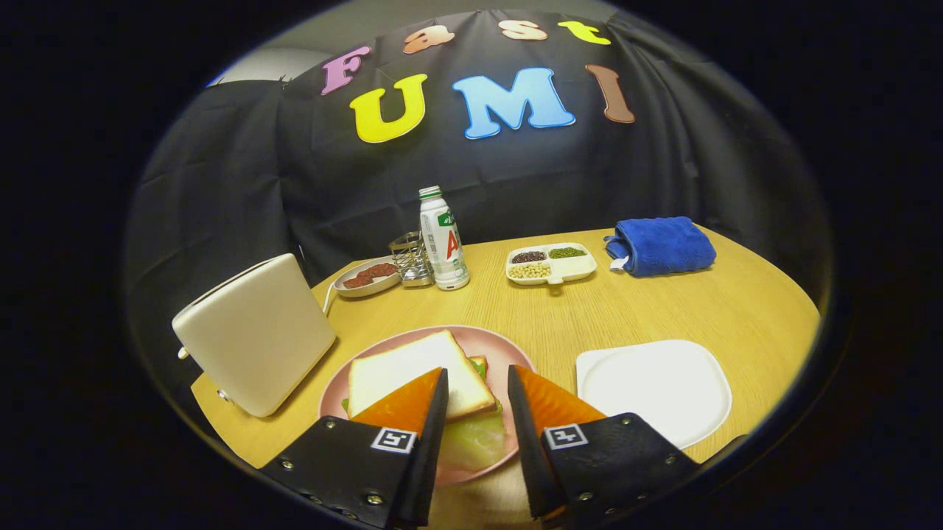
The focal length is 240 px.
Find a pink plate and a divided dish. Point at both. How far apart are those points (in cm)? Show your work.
Pink plate: pixel (501, 347), depth ≈ 22.8 cm
Divided dish: pixel (551, 263), depth ≈ 41.8 cm
Gap across the image ≈ 15.1 cm
Depth gap = 41.8 - 22.8 = 19.0 cm
Distance = √(gap across the image² + depth gap²) = √(15.1² + 19.0²) = 24.3 cm
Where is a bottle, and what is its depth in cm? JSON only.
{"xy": [444, 240], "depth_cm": 41.0}
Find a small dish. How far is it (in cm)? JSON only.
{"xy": [365, 278], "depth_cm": 55.2}
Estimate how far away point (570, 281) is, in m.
0.38
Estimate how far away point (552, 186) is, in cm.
67.2
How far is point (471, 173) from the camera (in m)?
0.70
